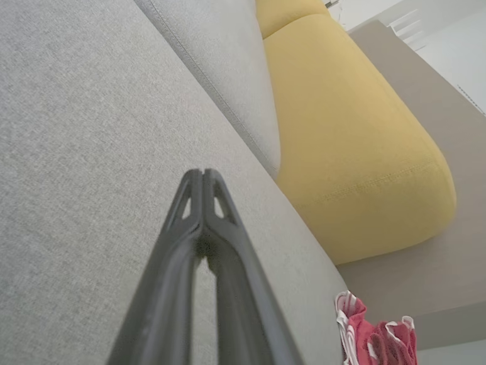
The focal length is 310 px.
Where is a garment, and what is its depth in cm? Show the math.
Pixel: (373, 340)
Opposite edges: (339, 328), (414, 328)
Size in the image = 414 - 339 = 75 px
Real size ≈ 10.1 cm
Depth = focal length · real size / size in the image = 310 · 10.1 / 75 = 41.7 cm
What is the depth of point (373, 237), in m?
0.76
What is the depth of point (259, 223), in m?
0.36
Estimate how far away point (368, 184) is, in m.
0.69
